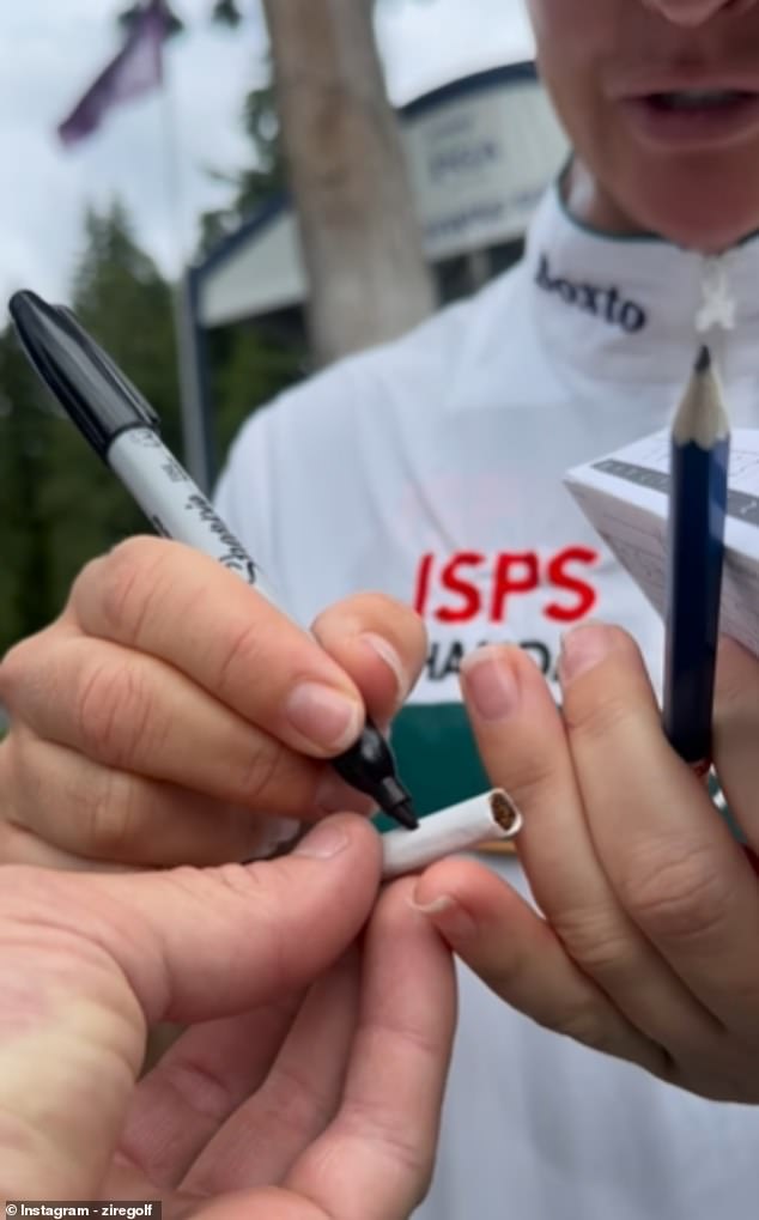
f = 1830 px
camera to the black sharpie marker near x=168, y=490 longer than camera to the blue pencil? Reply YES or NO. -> YES
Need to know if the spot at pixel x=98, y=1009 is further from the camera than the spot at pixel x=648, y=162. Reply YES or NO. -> NO
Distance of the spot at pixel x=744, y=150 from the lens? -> About 45.4 centimeters
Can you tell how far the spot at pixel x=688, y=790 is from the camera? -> About 36.1 centimeters
